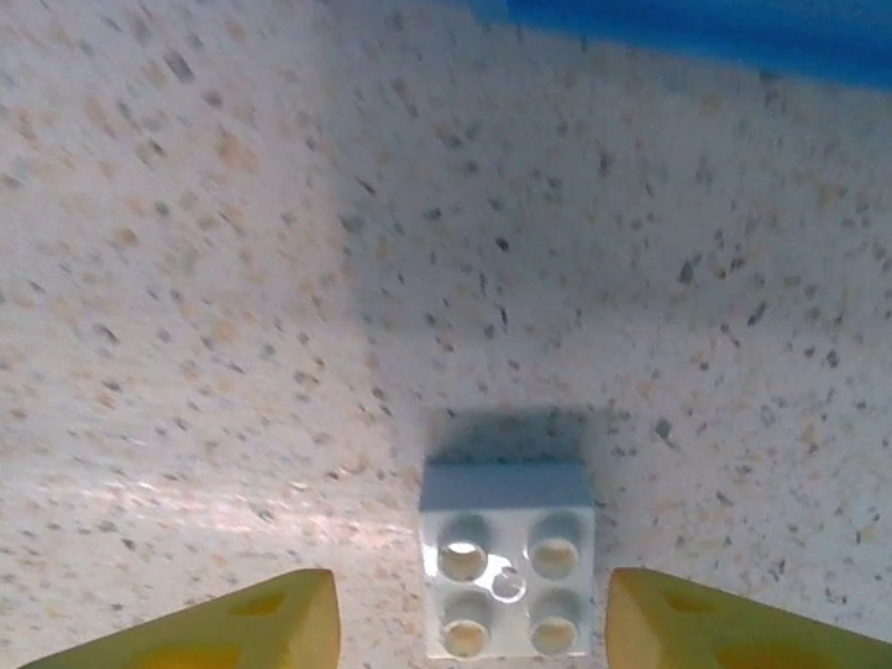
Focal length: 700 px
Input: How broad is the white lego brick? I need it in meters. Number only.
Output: 0.03
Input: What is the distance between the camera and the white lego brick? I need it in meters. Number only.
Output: 0.12
